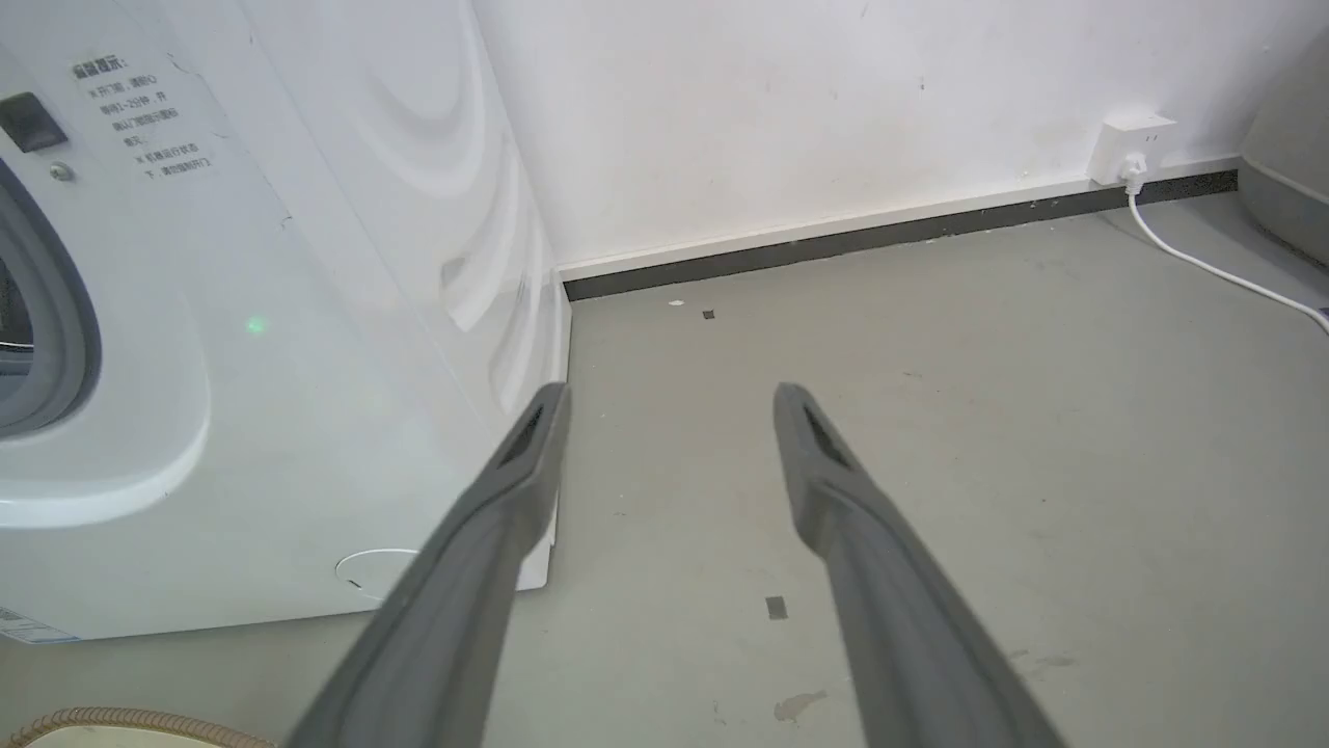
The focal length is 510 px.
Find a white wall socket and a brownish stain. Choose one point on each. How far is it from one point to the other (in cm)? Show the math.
White wall socket: at (1133, 147), depth: about 71.9 cm
Brownish stain: at (794, 706), depth: about 41.5 cm
Gap in the image plane: about 84.2 cm
Depth gap = 71.9 - 41.5 = 30.4 cm
Distance = sqrt(gap in the image plane^2 + depth gap^2) = sqrt(84.2^2 + 30.4^2) = 89.5 cm
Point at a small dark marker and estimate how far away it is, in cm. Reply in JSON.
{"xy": [775, 608], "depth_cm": 47.4}
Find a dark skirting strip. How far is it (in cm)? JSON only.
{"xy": [884, 233], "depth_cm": 81.0}
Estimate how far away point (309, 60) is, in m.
0.253
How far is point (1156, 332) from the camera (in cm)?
62.8
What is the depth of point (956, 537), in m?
0.492
